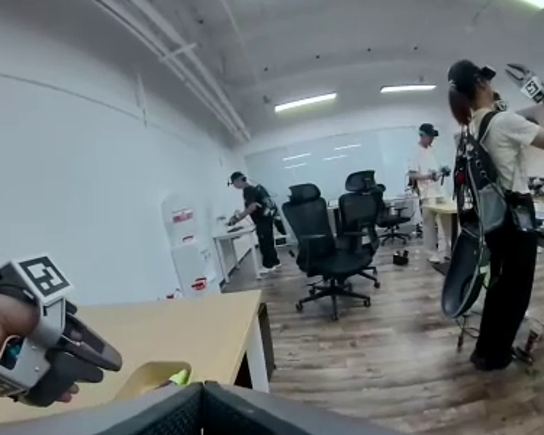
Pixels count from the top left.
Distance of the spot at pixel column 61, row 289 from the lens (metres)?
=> 0.157 m.
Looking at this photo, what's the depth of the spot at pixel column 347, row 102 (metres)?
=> 5.031 m.
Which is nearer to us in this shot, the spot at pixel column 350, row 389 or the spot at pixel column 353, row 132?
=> The spot at pixel column 350, row 389.
